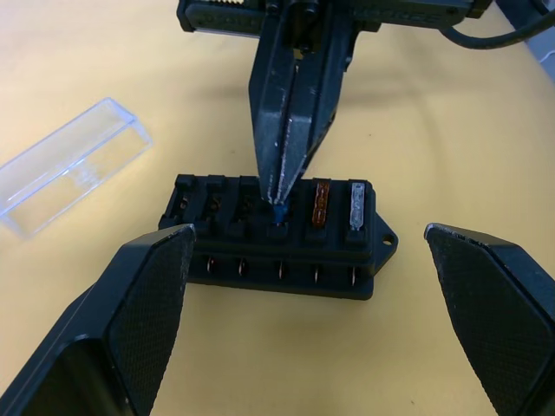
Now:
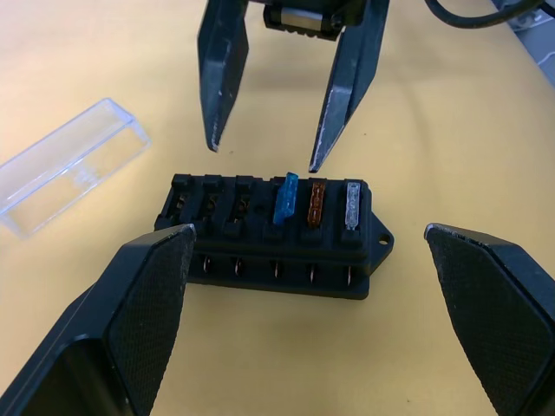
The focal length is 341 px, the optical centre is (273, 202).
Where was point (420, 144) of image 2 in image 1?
[422, 144]
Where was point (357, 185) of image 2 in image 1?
[362, 185]
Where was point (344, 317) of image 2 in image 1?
[348, 318]
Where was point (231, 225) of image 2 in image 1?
[235, 226]
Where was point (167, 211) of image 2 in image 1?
[171, 211]
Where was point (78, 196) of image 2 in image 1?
[79, 196]
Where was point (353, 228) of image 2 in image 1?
[357, 228]
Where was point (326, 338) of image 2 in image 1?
[330, 339]
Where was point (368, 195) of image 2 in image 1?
[373, 196]
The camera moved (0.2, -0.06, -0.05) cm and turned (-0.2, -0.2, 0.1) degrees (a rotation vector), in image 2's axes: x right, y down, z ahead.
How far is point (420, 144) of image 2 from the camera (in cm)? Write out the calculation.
In image 1: (422, 144)
Lens distortion: small
Corrected for the turn = (422, 144) rotated by (0.2, 0.2, -0.1) degrees = (423, 142)
Parallax in x = 423 - 420 = 3 px, too small to triangulate
Depth by eye ≈ 17.3 cm
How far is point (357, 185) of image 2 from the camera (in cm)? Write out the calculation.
In image 1: (362, 185)
Lens distortion: small
Corrected for the turn = (362, 185) rotated by (0.2, 0.2, -0.1) degrees = (363, 184)
Parallax in x = 363 - 357 = 6 px, too small to triangulate
Depth by eye ≈ 13.1 cm
